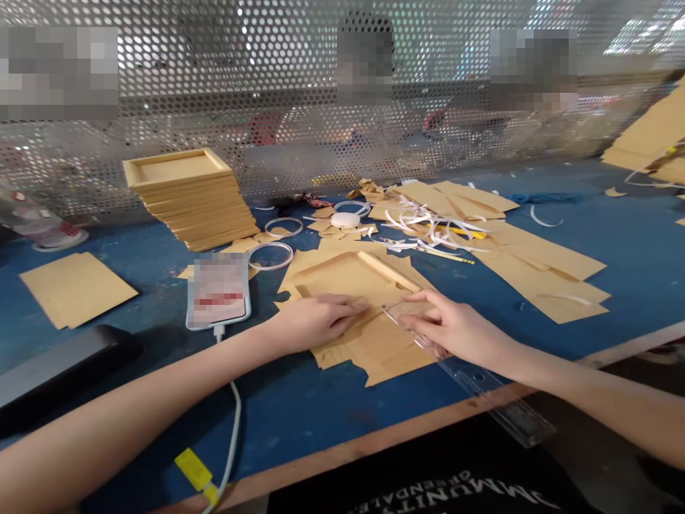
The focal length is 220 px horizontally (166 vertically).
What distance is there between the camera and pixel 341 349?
0.912 feet

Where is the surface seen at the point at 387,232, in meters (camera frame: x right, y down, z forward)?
(0.093, -0.068, 0.478)

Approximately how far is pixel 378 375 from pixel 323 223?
0.38 meters

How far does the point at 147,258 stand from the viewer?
1.369 feet

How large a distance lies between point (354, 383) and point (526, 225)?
0.55 m

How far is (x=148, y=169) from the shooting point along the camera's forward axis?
1.136 feet

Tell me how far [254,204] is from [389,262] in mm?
392

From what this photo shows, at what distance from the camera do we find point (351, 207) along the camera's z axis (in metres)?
0.55

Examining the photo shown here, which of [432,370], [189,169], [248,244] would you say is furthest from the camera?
[248,244]

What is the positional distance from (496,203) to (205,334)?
2.284 feet

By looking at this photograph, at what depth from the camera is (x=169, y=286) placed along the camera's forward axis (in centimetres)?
36.0

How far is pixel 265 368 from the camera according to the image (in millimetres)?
258

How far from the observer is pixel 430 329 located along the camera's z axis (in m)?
0.27

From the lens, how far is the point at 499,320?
0.32 meters

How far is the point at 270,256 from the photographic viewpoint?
1.372 ft

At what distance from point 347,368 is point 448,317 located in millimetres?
140

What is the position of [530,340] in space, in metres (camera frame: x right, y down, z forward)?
(0.241, 0.142, 0.300)

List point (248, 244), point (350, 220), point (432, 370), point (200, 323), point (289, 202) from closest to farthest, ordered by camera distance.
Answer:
point (432, 370) → point (200, 323) → point (248, 244) → point (350, 220) → point (289, 202)

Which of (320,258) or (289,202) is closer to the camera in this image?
(320,258)

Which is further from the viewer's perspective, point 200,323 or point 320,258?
point 320,258

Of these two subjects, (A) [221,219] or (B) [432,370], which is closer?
(B) [432,370]

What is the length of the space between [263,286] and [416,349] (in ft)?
0.82

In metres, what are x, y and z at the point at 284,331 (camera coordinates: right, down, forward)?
(-0.064, 0.107, 0.240)
